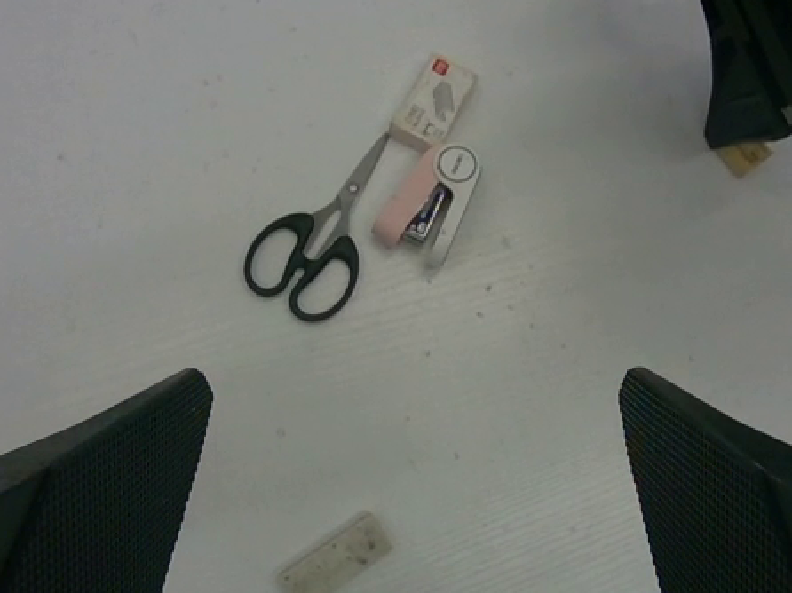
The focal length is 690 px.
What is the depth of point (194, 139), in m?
0.38
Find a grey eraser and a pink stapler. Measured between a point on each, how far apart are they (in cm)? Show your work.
Grey eraser: pixel (341, 560), depth ≈ 33.5 cm
Pink stapler: pixel (432, 199), depth ≈ 37.0 cm
Gap across the image ≈ 18.5 cm
Depth gap = 37.0 − 33.5 = 3.5 cm
Straight-line distance = √(gap across the image² + depth gap²) = √(18.5² + 3.5²) = 18.8 cm
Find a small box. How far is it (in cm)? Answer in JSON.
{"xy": [437, 94], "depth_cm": 38.9}
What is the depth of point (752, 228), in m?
0.42
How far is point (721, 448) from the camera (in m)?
0.10
